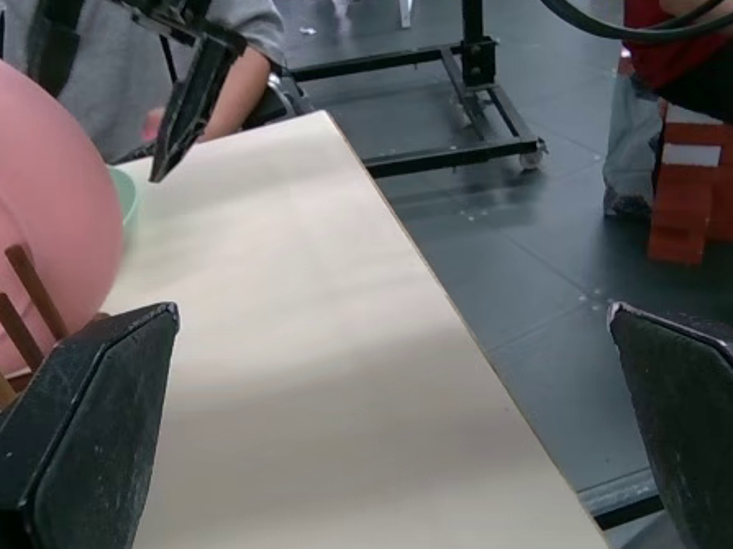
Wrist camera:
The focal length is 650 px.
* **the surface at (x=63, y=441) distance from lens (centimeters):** 6.4
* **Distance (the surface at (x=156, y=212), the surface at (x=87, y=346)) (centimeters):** 46.1
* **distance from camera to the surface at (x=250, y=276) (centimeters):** 41.9
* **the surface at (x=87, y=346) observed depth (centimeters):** 7.7
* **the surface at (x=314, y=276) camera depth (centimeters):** 40.7
